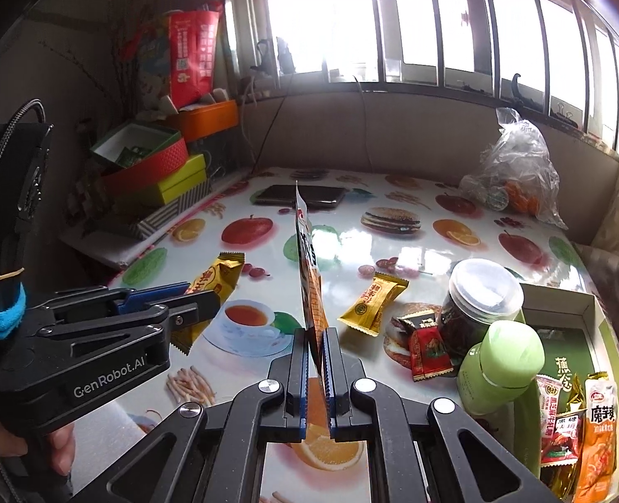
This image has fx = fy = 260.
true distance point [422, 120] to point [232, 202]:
0.459 m
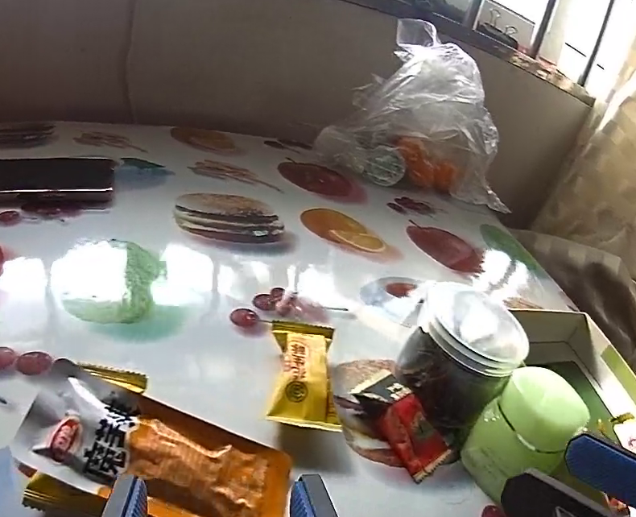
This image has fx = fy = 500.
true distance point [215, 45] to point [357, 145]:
0.213 m
